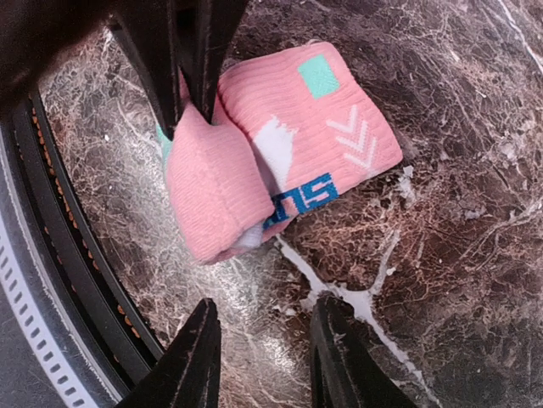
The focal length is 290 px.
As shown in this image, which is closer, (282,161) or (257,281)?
(282,161)

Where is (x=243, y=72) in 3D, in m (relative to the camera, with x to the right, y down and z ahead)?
(-0.010, -0.066, 0.135)

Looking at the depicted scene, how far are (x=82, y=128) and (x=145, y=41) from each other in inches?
5.05

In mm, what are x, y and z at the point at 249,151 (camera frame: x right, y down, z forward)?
(-6, -23, 123)

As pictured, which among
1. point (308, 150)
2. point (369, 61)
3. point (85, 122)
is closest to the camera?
point (308, 150)

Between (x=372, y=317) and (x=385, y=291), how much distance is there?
0.016 metres

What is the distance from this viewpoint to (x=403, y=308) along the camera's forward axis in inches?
5.48

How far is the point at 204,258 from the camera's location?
11.3 centimetres

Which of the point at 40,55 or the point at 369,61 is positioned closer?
the point at 369,61

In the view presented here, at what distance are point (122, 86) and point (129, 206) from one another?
83 millimetres

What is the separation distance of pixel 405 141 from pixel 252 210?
9.6 cm

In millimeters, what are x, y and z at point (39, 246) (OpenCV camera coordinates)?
(-169, 32, 174)

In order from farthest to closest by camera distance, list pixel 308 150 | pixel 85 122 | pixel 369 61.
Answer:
1. pixel 85 122
2. pixel 369 61
3. pixel 308 150

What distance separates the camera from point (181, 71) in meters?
0.124

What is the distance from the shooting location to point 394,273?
0.141 metres

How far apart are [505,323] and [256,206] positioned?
172 mm

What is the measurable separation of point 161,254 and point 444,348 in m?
0.176

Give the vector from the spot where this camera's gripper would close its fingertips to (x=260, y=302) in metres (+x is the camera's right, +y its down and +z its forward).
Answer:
(-0.002, 0.022, 0.070)

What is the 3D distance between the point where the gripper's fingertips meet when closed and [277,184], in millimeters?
62

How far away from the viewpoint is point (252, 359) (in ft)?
0.489

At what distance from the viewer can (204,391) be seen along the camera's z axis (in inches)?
2.54

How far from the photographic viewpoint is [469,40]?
5.54 inches

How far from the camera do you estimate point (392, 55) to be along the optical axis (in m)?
0.148

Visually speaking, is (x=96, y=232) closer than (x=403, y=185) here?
No

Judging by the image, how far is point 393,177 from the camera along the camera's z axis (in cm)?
14.5

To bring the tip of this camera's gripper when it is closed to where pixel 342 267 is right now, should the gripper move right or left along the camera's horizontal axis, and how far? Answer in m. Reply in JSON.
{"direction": "right", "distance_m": 0.040}

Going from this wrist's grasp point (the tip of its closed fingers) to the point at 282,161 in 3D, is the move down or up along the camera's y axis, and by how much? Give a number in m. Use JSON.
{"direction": "up", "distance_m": 0.049}
